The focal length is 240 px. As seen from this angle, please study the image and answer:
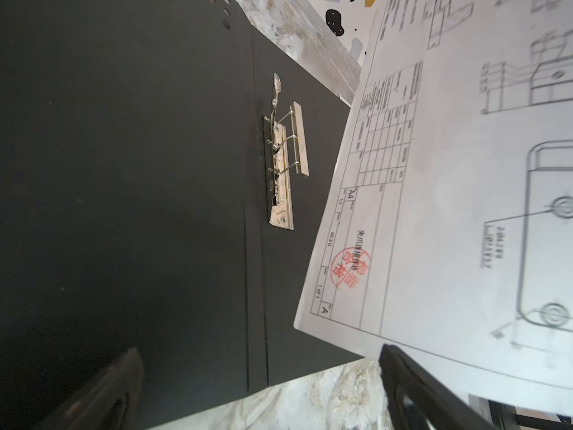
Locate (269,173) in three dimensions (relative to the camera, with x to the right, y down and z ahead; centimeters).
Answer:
(-1.6, -3.1, 20.2)

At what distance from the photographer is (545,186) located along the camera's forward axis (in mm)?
104

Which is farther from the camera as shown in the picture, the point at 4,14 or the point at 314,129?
the point at 314,129

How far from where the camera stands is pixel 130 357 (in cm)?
7.9

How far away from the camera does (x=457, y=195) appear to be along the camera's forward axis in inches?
4.71

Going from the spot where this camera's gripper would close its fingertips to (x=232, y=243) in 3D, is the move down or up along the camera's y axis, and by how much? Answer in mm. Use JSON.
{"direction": "up", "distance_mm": 37}

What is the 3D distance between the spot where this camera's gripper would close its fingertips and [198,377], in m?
0.048

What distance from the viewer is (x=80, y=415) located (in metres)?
0.056

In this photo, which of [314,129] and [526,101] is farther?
[314,129]

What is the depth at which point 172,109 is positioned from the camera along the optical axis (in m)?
0.149

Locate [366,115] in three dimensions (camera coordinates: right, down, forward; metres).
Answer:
(0.052, -0.062, 0.171)

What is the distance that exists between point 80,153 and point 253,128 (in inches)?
4.99

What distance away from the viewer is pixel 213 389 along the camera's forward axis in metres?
0.120

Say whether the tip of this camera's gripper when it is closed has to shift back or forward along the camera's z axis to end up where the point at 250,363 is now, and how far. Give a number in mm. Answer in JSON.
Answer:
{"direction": "forward", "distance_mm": 50}

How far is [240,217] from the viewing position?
0.165 m

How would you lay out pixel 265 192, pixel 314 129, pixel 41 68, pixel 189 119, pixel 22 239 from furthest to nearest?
pixel 314 129 > pixel 265 192 > pixel 189 119 > pixel 41 68 > pixel 22 239

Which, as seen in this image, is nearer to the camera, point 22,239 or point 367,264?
point 22,239

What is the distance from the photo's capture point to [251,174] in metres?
0.186

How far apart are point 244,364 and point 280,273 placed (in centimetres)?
6.4

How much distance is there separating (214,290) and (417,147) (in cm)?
13.6

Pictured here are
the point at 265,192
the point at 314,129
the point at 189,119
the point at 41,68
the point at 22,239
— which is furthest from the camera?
the point at 314,129

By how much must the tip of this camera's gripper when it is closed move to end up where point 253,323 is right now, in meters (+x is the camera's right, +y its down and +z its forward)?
(-0.011, 0.010, 0.059)

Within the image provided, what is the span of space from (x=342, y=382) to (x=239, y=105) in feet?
0.758

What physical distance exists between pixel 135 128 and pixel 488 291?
0.179m

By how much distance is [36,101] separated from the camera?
3.91 inches

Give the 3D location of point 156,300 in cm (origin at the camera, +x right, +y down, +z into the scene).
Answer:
(-6.5, 4.0, 11.2)

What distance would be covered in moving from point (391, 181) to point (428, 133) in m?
0.030
